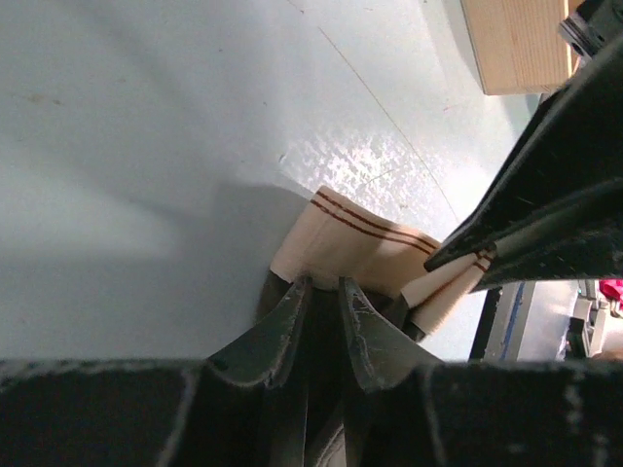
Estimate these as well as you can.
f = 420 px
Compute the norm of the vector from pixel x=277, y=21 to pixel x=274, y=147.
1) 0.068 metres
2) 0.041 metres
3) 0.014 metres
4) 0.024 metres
2

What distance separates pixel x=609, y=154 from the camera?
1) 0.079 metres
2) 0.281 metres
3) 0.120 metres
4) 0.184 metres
1

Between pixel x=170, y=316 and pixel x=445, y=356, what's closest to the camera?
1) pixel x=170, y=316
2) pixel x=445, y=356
1

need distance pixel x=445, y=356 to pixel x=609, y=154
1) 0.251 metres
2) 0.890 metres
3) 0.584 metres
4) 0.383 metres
1

